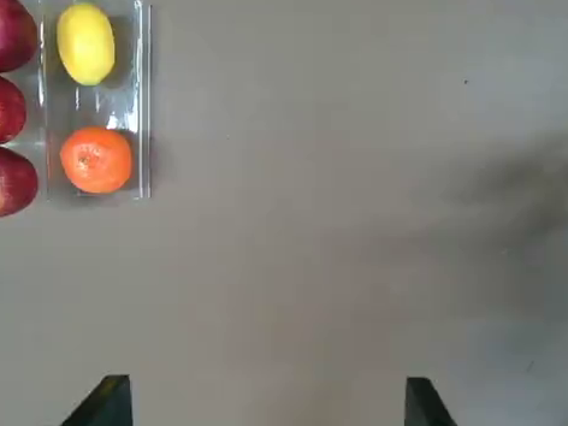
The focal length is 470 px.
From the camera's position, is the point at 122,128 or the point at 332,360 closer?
the point at 122,128

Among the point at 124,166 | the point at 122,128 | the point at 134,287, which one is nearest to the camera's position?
the point at 124,166

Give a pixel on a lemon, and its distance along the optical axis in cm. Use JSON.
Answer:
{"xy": [86, 41], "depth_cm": 48.8}

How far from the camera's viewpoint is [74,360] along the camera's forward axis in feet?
2.07

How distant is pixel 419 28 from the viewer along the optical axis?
549mm

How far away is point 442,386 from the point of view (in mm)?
623

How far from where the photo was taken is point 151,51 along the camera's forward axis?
0.56m

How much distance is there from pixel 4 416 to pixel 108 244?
30.1 cm

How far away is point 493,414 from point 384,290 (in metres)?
0.24

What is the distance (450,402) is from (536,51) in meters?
0.47

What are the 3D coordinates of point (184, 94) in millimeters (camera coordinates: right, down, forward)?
(-118, -141, 568)

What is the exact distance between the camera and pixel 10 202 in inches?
18.25

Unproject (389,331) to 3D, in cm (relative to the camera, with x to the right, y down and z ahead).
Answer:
(14.0, 15.8, 61.2)

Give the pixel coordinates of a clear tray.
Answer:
(142, 93)

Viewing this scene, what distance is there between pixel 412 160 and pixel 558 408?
0.41 metres

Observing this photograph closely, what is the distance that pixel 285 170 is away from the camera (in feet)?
1.90

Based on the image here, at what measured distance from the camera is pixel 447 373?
0.62m

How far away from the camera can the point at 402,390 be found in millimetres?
626
